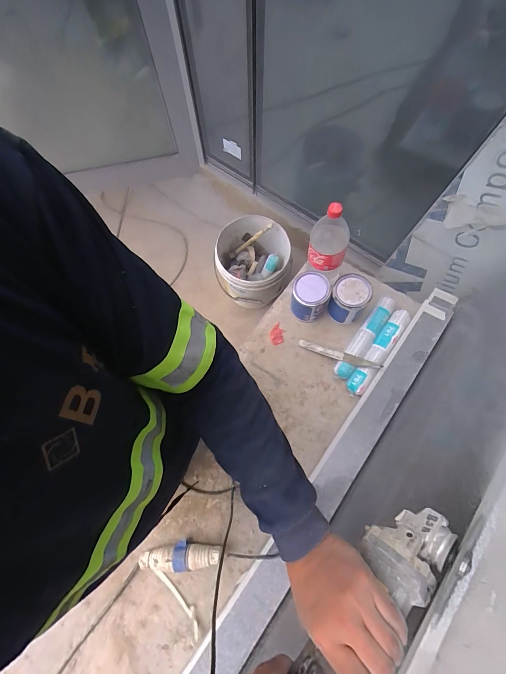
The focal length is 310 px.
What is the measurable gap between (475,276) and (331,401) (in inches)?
23.83

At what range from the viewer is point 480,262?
907 mm

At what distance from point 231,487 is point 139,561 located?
26.1cm

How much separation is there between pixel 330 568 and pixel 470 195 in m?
0.891

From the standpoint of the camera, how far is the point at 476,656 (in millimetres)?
348

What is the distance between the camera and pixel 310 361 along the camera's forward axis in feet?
2.880

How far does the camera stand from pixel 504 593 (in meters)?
0.364

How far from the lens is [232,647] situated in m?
0.645

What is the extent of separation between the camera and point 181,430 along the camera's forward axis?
336 millimetres

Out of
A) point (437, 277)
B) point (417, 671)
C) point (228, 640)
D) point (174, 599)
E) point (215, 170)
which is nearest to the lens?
point (417, 671)

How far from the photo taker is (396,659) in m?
0.271

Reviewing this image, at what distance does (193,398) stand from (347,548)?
0.233 m

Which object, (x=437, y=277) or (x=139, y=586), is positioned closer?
(x=139, y=586)

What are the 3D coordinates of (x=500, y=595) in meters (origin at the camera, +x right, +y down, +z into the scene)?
(0.291, 0.304, 0.363)

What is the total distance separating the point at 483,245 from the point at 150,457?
0.996m

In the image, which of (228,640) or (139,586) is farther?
(139,586)

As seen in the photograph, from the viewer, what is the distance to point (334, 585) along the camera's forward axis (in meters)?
0.301

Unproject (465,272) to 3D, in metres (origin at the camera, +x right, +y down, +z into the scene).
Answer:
(0.662, -0.200, 0.960)

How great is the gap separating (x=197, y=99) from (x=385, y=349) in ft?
3.630

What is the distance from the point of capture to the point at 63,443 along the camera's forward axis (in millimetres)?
204

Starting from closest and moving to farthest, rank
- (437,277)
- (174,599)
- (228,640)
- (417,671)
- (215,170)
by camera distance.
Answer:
(417,671), (228,640), (174,599), (437,277), (215,170)

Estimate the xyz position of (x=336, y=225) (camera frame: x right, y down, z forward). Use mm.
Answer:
(210, -280, 773)

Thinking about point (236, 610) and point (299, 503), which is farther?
point (236, 610)
